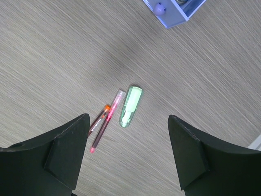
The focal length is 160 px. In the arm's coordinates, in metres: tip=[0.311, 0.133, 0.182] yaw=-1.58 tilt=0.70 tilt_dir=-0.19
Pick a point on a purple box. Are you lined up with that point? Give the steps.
Purple box: pixel (175, 14)
Spot straight below the gripper: (117, 90)
Offset right in the image: about 0.083 m
Offset up in the image: about 0.124 m
Image right, in the arm's axes = (cos(yaw), sin(yaw)) = (cos(-1.58), sin(-1.58)) = (-0.009, -1.000)
Image up, in the arm's axes = (-sin(yaw), cos(yaw)) = (1.000, -0.009)
Move = offset right * image right + offset up * image up = 0.083 * (-0.009, -1.000) + 0.124 * (1.000, -0.009) = (0.123, -0.084) m
Target = tip + move = (0.311, 0.133) + (0.123, -0.084) = (0.434, 0.049) m
Distance to move = sqrt(0.123^2 + (-0.084)^2) = 0.149 m
Lined up (within 0.02 m)? 0.149 >= 0.02, so no
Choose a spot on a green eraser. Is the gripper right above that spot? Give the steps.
Green eraser: pixel (130, 105)
Spot straight below the gripper: (117, 90)
Offset right in the image: about 0.025 m
Offset up in the image: about -0.027 m
Image right, in the arm's axes = (cos(yaw), sin(yaw)) = (cos(-1.58), sin(-1.58)) = (-0.009, -1.000)
Image up, in the arm's axes = (-sin(yaw), cos(yaw)) = (1.000, -0.009)
Move = offset right * image right + offset up * image up = 0.025 * (-0.009, -1.000) + (-0.027) * (1.000, -0.009) = (-0.027, -0.025) m
Target = tip + move = (0.311, 0.133) + (-0.027, -0.025) = (0.284, 0.108) m
Distance to move = sqrt((-0.027)^2 + (-0.025)^2) = 0.037 m
Lined up (within 0.02 m)? 0.037 >= 0.02, so no
